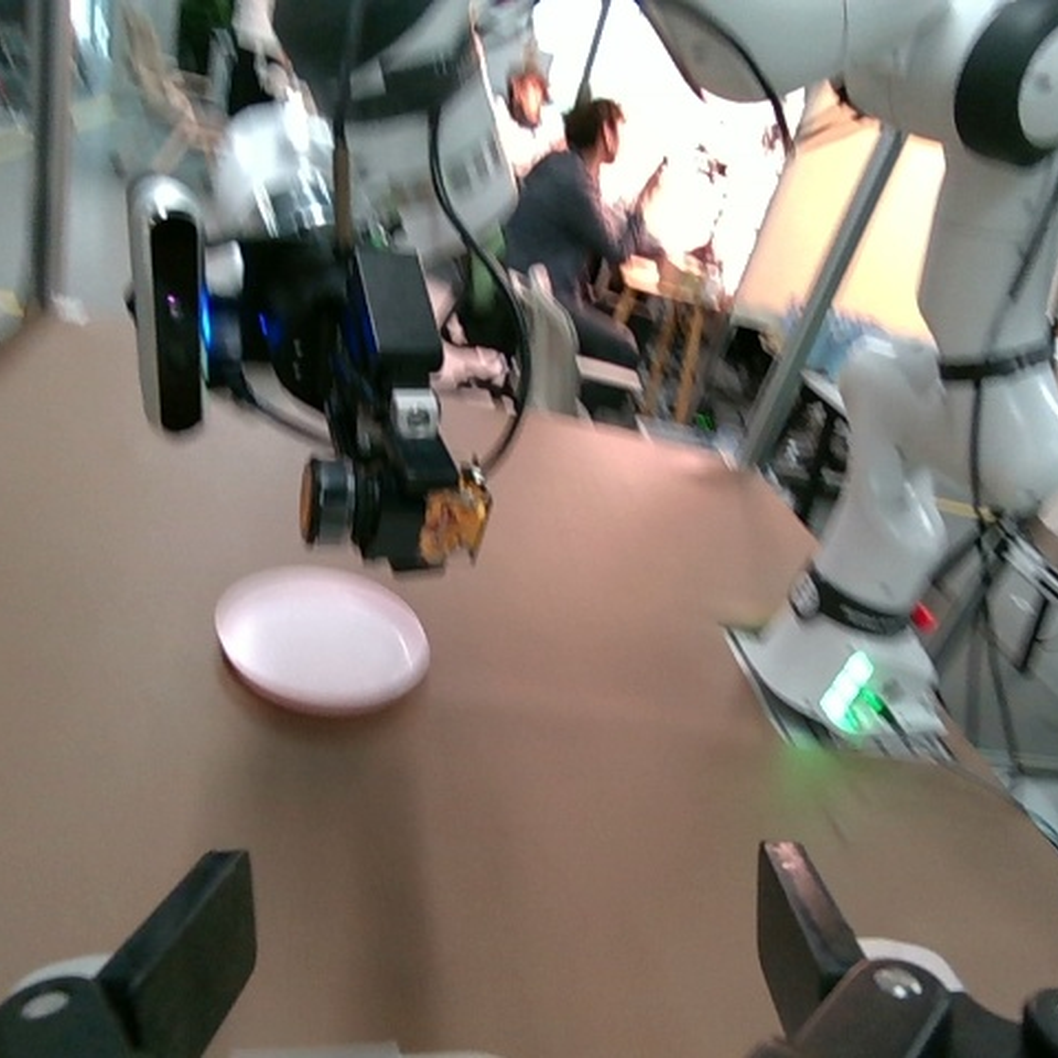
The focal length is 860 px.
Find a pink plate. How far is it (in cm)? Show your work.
Location: (320, 640)
Edges: (217, 634), (428, 649)
Apparent size = sqrt((428 - 217)**2 + (649 - 634)**2) = 212 px
True size ~ 18.9 cm
Depth = focal length * true size / apparent size = 860 * 18.9 / 212 = 76.7 cm
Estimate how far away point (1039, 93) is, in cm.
56.2
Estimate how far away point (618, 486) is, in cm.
135.8
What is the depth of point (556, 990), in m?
0.567
